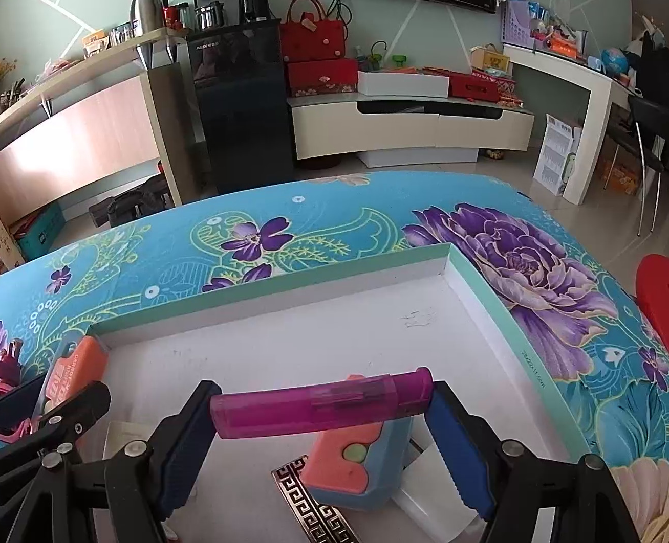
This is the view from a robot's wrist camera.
Estimate the camera's range to point x=370, y=70. Answer in metres.
Answer: 1.245 m
Which of these is closer to the viewer: point x=374, y=178 or point x=144, y=138?
Answer: point x=374, y=178
Give the depth of point x=242, y=483 relative to the camera. Answer in metres.
Answer: 0.134 m
Is it point x=393, y=370 or point x=289, y=210 that's closer to the camera?
Answer: point x=393, y=370
Say the depth of point x=224, y=230. Answer in metres.
Answer: 0.299 m
